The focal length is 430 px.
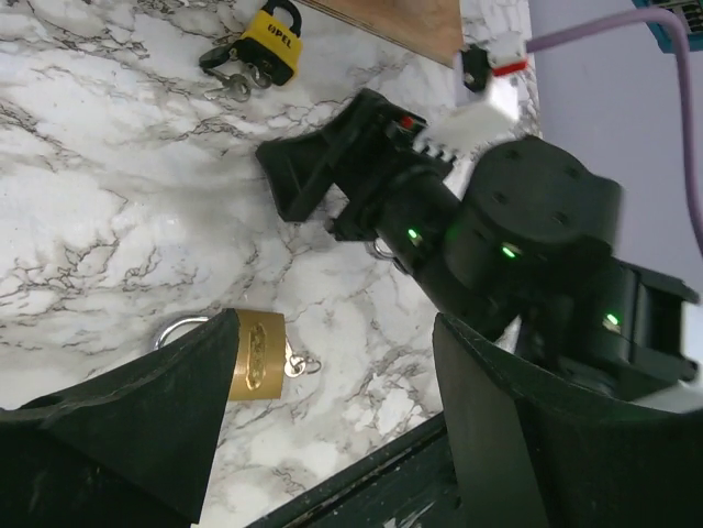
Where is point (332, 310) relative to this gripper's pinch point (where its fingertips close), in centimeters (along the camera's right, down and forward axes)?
(-1.4, 2.0, 25.0)

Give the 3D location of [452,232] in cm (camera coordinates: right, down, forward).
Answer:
(4.9, -1.8, 21.7)

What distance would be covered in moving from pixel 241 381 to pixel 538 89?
0.754 metres

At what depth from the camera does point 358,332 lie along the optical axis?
422mm

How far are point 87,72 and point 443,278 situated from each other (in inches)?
10.10

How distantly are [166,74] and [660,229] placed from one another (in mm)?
728

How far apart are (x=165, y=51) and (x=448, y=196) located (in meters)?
0.225

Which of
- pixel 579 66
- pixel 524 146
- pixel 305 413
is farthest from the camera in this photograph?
pixel 579 66

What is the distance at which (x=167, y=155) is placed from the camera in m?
0.301

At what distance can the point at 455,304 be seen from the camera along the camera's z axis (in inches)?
9.83

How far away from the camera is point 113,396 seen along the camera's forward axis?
0.249ft

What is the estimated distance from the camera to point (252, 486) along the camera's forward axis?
1.092 feet

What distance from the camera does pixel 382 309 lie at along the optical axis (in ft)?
1.470

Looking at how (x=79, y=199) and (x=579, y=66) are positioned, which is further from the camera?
(x=579, y=66)

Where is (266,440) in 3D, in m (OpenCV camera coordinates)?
(-0.071, 0.137, 0.344)

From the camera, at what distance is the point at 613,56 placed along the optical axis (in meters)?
0.697

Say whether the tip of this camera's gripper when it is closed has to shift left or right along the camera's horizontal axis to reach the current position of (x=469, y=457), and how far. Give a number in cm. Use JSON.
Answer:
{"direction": "right", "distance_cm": 3.5}

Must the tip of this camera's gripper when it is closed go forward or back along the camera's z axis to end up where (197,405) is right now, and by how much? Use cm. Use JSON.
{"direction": "back", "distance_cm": 3.9}

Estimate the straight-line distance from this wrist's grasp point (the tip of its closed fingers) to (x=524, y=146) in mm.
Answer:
124

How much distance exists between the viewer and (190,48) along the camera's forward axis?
0.317 m

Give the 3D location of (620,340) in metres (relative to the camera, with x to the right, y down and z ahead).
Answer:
(0.139, 0.037, 0.223)

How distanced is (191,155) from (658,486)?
0.325 metres

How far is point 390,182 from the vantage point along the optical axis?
275mm

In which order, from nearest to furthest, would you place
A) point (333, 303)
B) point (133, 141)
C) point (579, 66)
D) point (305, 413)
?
point (133, 141)
point (305, 413)
point (333, 303)
point (579, 66)

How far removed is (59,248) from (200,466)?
8.08 inches

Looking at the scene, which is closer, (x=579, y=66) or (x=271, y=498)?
(x=271, y=498)

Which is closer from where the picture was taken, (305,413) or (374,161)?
(374,161)
